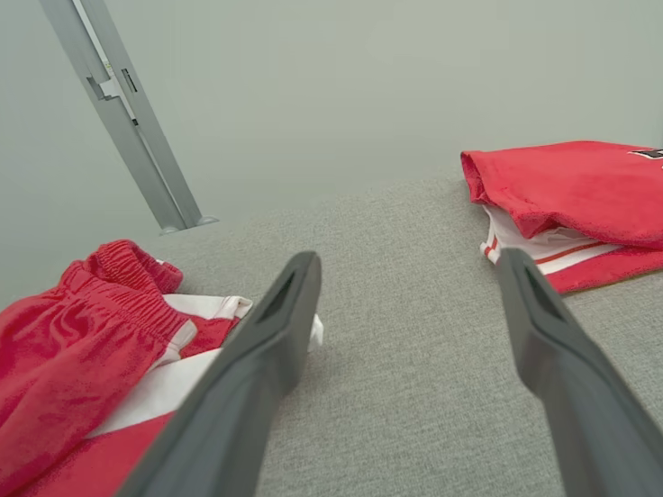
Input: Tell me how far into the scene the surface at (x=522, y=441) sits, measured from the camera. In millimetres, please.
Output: roughly 194 mm
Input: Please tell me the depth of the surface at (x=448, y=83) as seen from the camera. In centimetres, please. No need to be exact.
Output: roughly 72 cm
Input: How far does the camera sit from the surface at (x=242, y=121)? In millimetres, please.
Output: roughly 734 mm
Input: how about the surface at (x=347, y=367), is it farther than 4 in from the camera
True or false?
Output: true
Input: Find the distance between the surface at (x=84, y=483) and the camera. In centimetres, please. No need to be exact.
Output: roughly 19 cm
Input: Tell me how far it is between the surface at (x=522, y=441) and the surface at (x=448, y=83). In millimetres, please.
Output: roughly 654 mm
